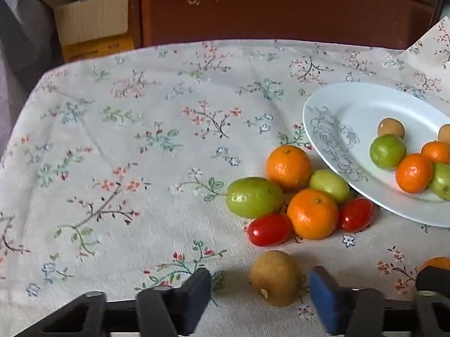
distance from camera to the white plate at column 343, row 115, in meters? 0.296 meters
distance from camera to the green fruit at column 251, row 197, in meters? 0.193 meters
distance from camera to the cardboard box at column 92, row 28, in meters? 0.388 meters
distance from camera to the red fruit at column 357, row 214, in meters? 0.204 meters
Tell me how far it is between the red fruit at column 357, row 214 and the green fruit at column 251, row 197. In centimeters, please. 7.1 centimeters
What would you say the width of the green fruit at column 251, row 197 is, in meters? 0.036 meters
